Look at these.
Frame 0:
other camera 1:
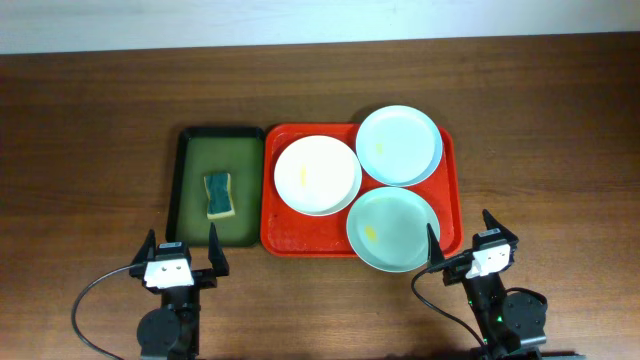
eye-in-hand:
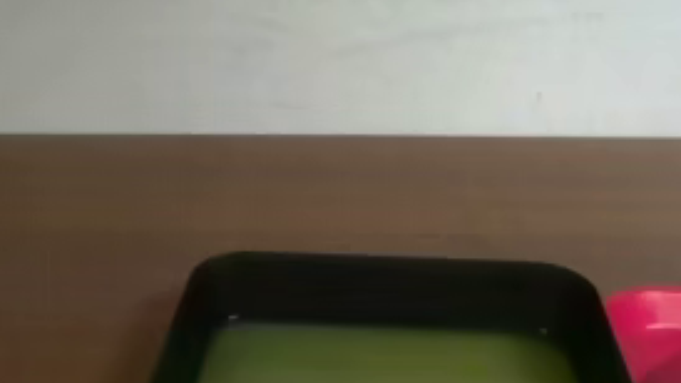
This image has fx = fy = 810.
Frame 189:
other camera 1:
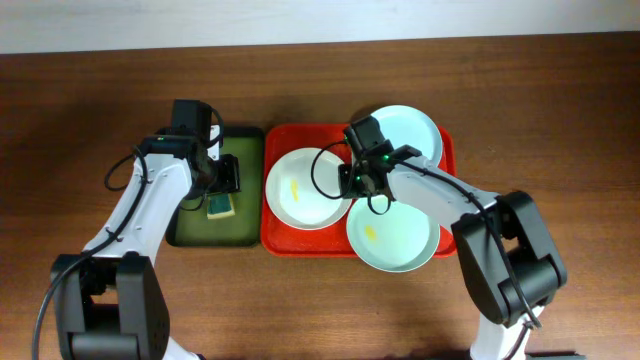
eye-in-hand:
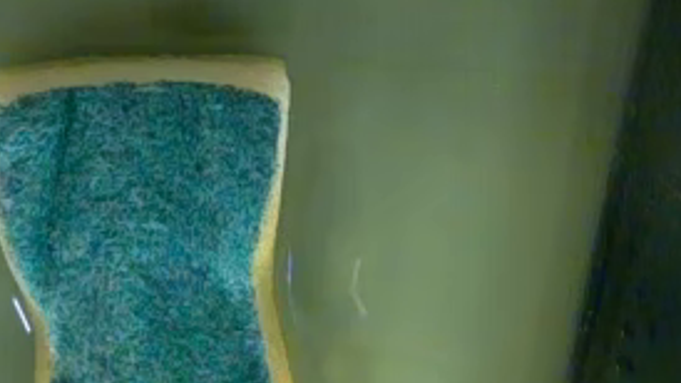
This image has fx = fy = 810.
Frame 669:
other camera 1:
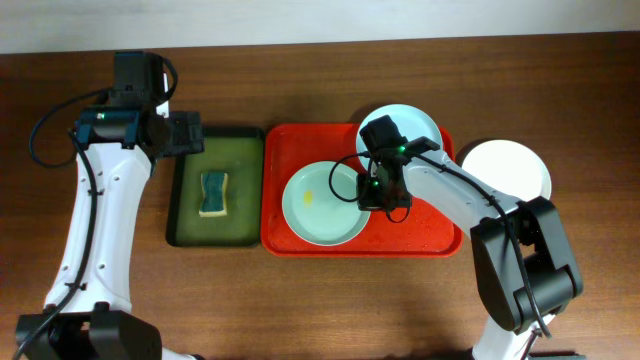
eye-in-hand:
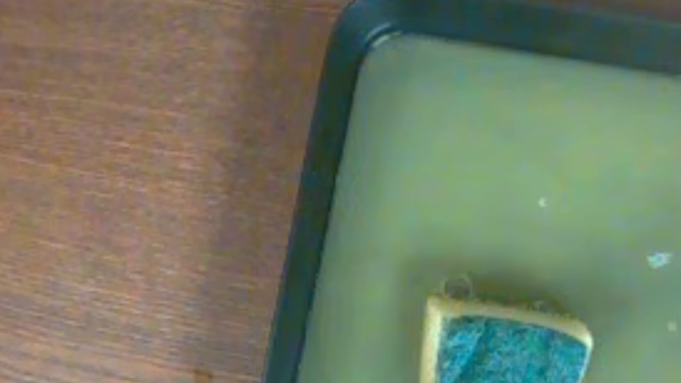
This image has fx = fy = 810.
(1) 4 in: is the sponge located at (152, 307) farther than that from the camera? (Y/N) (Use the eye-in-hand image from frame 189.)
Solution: Y
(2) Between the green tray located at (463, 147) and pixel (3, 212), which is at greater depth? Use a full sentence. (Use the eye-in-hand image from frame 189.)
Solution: Checking the green tray located at (463, 147) against pixel (3, 212), the farther from the camera turns out to be the green tray located at (463, 147).
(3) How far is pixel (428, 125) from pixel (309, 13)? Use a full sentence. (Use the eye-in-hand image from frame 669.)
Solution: In the real scene, pixel (428, 125) and pixel (309, 13) are separated by 2.5 in, point to point.
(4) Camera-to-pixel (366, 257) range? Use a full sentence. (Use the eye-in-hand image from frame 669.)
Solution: From where the picture was taken, pixel (366, 257) is about 11.9 in away.
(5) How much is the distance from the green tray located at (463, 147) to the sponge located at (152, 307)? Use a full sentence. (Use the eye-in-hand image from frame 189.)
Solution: Measured in 3D, the distance from the green tray located at (463, 147) to the sponge located at (152, 307) is 2.7 in.
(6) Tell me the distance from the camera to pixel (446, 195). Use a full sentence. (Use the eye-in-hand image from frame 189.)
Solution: The distance between the camera and pixel (446, 195) comes out to 6.5 in.
